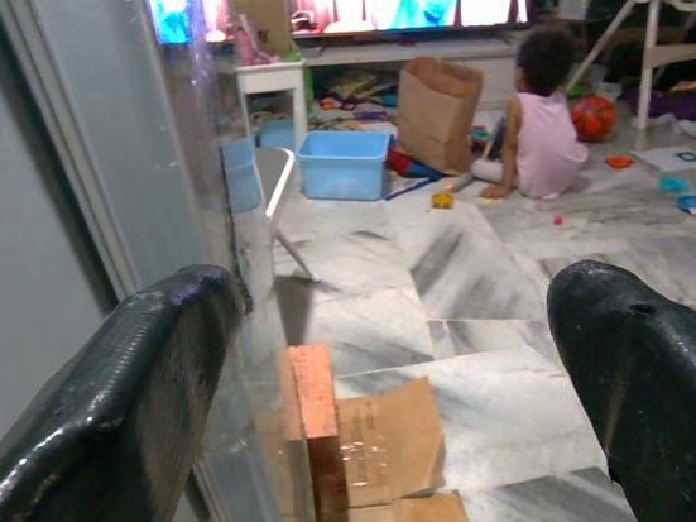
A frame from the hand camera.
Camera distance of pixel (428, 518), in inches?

Depth: 34.1 in.

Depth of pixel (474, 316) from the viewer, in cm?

It's roughly 125.9 cm from the lens.

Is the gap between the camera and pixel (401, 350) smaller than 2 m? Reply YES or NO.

YES

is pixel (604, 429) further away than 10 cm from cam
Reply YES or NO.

NO

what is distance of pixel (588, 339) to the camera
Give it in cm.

Somewhere near 8.6 cm.

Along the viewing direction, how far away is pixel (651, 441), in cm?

Around 7.0 cm.

